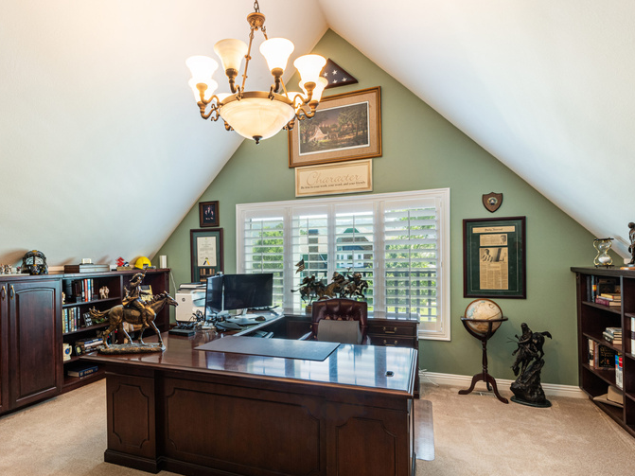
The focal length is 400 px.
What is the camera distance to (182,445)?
8.10 feet

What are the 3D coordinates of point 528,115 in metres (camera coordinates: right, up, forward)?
(1.50, 0.87, 3.23)

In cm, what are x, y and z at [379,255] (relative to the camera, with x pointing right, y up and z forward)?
(70, -22, 485)

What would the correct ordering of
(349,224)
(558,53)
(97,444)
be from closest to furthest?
(558,53), (97,444), (349,224)

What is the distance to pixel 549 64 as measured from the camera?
2.53 metres

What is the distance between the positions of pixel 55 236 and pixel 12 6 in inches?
93.5

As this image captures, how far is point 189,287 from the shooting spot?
16.3ft

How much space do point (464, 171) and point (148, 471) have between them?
4189 mm

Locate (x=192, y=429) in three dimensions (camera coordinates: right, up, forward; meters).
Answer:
(-0.83, -1.26, 2.45)

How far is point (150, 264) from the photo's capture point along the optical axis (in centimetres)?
539

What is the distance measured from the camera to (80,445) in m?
2.79

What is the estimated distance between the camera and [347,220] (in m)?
4.99

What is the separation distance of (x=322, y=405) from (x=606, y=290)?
3142mm

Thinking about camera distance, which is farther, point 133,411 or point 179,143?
point 179,143

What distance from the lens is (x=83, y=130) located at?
3320 millimetres

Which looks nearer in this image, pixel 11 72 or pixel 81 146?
pixel 11 72

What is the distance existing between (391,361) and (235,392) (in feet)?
3.22

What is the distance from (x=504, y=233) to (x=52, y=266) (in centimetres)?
512

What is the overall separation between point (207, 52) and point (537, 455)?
4284mm

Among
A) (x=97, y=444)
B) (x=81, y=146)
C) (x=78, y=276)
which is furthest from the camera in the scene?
(x=78, y=276)

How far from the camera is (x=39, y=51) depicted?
2.63 meters

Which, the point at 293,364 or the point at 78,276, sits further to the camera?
the point at 78,276

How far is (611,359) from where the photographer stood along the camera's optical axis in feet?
13.2
